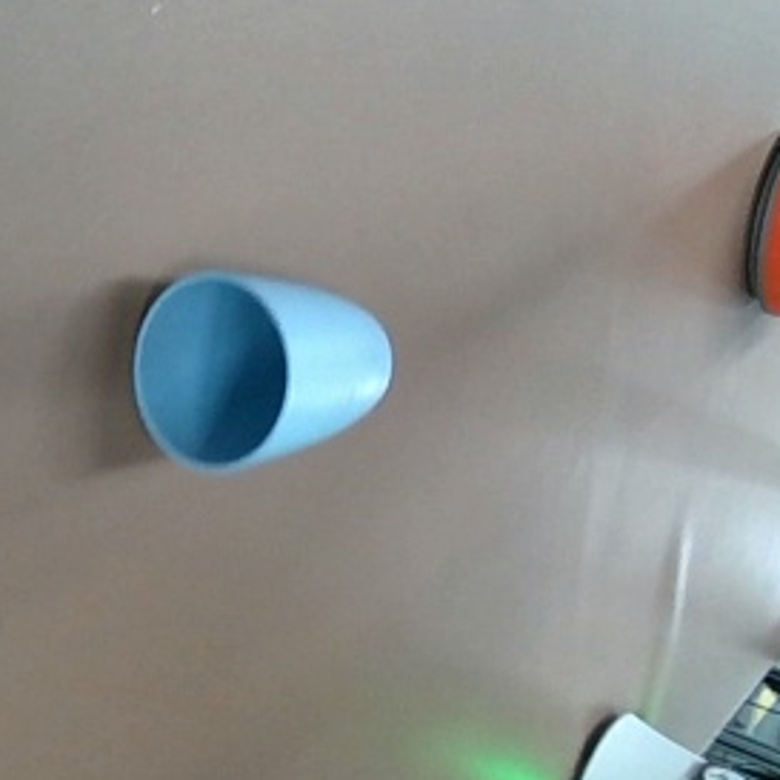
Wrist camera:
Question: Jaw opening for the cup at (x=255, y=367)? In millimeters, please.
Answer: 70 millimetres

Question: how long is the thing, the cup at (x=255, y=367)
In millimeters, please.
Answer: 114 millimetres

